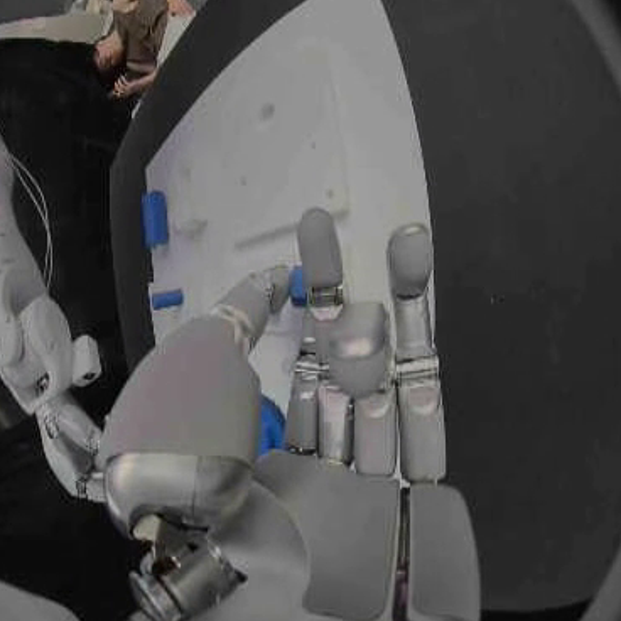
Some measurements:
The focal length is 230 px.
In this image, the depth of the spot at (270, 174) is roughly 179 millimetres.
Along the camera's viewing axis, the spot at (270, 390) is 228 millimetres out.
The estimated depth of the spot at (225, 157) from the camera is 202 millimetres.
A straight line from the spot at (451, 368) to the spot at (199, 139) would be 304 millimetres long.
